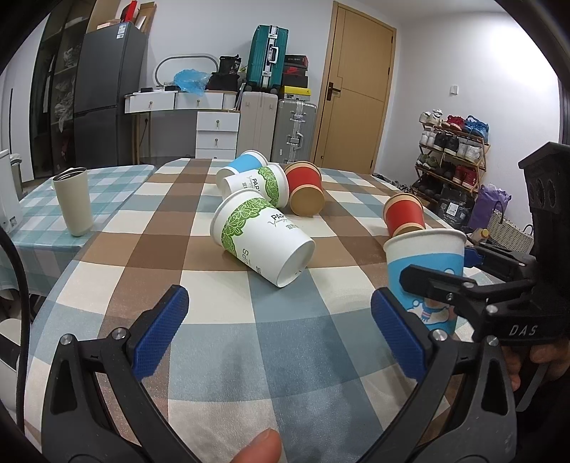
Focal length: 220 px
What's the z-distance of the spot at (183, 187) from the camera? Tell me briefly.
The spot at (183, 187) has a depth from the camera of 45.1 centimeters.
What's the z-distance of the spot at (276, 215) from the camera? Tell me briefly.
The spot at (276, 215) has a depth from the camera of 23.6 centimeters.
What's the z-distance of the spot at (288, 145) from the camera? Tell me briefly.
The spot at (288, 145) has a depth from the camera of 205.3 centimeters.
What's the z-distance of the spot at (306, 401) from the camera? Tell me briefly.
The spot at (306, 401) has a depth from the camera of 12.7 centimeters.
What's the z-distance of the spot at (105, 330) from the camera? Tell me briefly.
The spot at (105, 330) has a depth from the camera of 13.5 centimeters.
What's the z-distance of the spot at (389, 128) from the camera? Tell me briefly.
The spot at (389, 128) has a depth from the camera of 272.5 centimeters.
